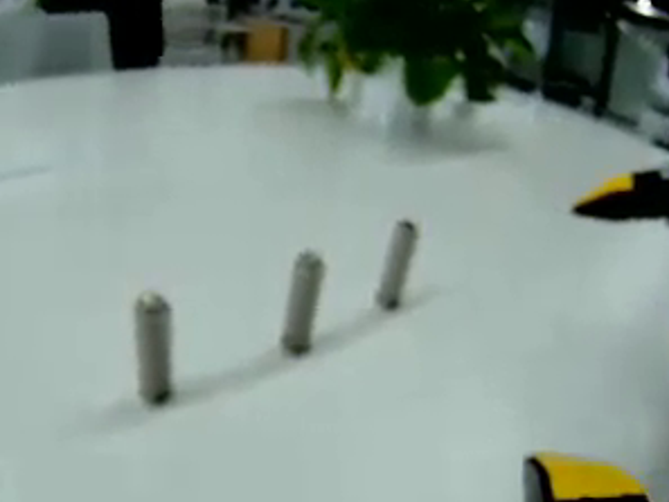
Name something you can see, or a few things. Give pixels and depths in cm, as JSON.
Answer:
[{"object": "pins", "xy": [302, 300], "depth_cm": 24.2}]

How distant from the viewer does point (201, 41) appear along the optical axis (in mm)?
2955

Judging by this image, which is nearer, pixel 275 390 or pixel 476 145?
pixel 275 390

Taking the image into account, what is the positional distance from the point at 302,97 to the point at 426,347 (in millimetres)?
707

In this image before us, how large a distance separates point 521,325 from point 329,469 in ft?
0.607

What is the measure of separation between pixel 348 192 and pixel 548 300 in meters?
0.222

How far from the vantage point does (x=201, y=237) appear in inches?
13.81

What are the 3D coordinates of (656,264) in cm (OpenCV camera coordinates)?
(37.5, 1.6, 46.0)

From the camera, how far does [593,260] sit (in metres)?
0.436

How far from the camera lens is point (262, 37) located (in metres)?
3.744

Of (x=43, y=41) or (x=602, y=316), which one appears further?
(x=43, y=41)

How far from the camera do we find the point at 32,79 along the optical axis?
0.855 metres

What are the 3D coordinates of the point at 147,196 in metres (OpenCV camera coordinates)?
(-0.164, -0.048, 0.398)

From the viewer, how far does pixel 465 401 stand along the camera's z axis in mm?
243

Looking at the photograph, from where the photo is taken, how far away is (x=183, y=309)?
0.889 feet

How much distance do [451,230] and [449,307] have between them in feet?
0.424

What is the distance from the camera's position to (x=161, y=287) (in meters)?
0.286

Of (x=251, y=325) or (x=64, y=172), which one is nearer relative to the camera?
(x=251, y=325)
